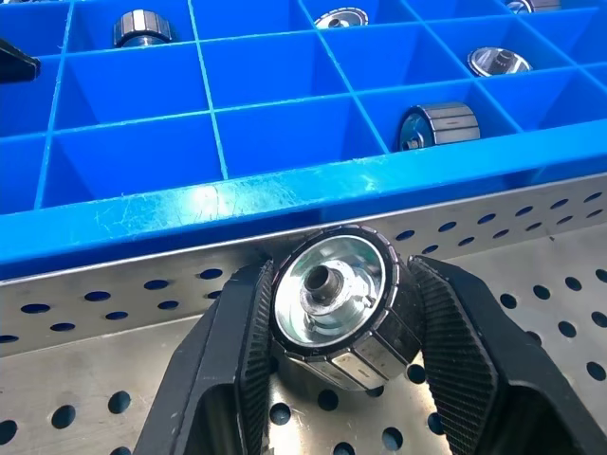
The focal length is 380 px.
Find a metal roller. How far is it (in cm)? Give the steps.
Pixel: (348, 307)
Opposite edges: (302, 244), (387, 379)
Apparent size = √((387 − 302)² + (379 − 244)²) = 160 px
Real size ≈ 3.8 cm
Depth = focal length × real size / apparent size = 380 × 3.8 / 160 = 9.0 cm
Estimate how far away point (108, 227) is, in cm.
8.7
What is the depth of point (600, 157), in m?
0.11
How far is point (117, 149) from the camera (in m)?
0.13
